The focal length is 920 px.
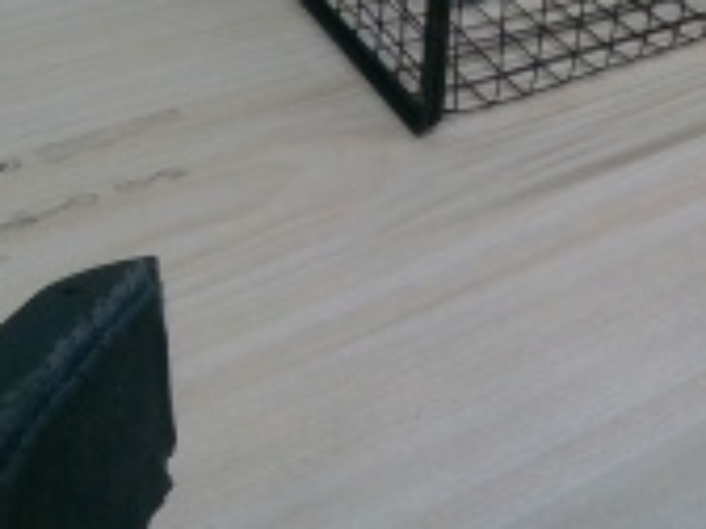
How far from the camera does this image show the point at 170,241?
23.8 centimetres

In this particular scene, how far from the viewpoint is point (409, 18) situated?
29.4 cm

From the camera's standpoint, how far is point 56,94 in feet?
0.934

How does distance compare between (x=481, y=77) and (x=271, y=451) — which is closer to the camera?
(x=271, y=451)

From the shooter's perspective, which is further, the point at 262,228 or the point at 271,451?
the point at 262,228

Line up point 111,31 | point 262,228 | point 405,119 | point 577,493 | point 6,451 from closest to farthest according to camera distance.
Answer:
1. point 6,451
2. point 577,493
3. point 262,228
4. point 405,119
5. point 111,31

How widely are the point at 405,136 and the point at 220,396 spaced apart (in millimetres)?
99

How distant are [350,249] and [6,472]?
167 mm

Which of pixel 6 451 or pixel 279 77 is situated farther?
pixel 279 77

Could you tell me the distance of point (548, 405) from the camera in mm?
197

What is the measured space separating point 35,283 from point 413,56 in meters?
0.131

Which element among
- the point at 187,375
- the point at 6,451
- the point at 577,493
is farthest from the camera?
the point at 187,375

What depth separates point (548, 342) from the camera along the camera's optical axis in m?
0.209

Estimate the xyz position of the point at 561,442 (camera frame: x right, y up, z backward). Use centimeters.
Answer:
(4.4, -3.8, -19.0)

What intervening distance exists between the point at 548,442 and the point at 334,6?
180 millimetres

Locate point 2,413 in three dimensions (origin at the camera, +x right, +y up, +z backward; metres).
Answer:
(-0.026, -0.011, -0.070)

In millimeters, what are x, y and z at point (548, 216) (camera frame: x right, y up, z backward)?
(52, 13, -237)

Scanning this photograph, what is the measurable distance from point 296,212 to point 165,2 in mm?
118

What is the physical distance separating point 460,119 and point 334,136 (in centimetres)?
3.7

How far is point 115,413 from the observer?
0.085 m

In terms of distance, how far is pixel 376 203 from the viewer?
0.244 m

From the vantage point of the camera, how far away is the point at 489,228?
0.235 metres

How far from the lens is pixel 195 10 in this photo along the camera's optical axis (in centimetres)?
31.4
